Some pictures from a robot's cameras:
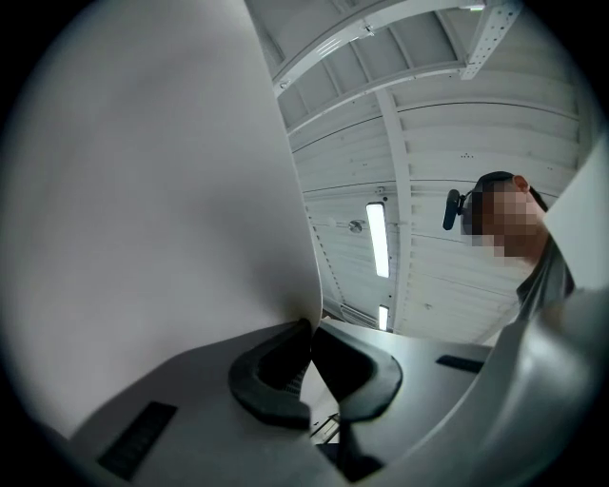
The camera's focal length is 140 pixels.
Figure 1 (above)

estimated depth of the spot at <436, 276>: 1.48 m
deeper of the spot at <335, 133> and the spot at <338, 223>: the spot at <338, 223>
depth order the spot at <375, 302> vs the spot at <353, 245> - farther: the spot at <375, 302>
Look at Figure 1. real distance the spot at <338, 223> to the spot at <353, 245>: 0.45 m
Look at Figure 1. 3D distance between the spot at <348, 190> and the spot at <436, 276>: 1.64 m
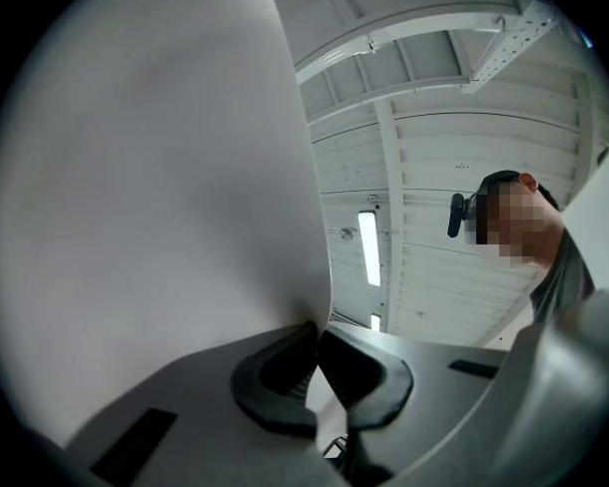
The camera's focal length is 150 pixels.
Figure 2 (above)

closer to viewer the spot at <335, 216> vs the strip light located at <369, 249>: the strip light located at <369, 249>
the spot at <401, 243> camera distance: 1.54 m
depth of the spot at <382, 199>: 1.50 m
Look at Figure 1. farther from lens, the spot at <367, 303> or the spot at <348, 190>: the spot at <367, 303>
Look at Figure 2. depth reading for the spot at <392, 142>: 1.07 m
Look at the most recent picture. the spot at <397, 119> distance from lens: 0.97 m
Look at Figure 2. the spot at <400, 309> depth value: 2.12 m
